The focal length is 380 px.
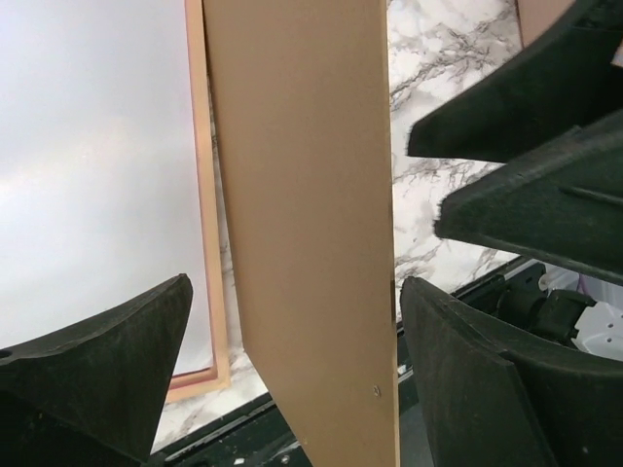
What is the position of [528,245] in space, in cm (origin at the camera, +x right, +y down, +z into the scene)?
(6.8, 0.2, 12.0)

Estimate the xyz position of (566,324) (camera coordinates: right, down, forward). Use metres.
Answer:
(0.335, 0.115, 0.501)

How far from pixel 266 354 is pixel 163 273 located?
0.483ft

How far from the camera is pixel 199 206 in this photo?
405 mm

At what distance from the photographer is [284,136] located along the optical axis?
223 millimetres

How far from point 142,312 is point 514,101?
17.4 centimetres

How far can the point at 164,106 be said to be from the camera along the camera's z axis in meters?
0.373

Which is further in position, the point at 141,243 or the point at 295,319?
the point at 141,243

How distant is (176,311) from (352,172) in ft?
0.287

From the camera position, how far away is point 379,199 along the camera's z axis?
144 millimetres

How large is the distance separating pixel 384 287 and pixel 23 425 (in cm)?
11.6

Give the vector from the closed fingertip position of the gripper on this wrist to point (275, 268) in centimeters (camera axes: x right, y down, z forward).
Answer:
(-2.1, 0.3, 12.7)

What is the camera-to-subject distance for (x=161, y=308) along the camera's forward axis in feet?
0.389

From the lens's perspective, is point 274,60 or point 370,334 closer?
point 370,334

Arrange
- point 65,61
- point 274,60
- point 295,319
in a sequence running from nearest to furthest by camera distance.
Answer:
point 274,60, point 295,319, point 65,61

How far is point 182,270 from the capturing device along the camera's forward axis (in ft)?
1.339

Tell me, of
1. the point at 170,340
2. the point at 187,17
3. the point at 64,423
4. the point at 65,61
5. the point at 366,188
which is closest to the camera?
the point at 64,423

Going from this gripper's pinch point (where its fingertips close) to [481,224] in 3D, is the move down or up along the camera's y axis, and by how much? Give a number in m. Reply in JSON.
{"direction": "up", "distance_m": 0.023}

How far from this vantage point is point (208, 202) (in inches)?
15.84

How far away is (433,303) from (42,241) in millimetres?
374

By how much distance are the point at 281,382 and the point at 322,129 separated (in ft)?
0.700

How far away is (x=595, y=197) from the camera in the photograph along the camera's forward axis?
0.110 meters

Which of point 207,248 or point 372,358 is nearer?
point 372,358

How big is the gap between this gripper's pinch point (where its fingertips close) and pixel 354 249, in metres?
0.034

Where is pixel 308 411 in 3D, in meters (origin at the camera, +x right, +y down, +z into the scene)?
(-0.004, 0.118, 0.260)

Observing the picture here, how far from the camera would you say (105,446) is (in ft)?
0.285

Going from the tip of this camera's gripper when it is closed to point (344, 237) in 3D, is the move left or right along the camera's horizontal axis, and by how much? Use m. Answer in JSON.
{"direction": "right", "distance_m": 0.020}
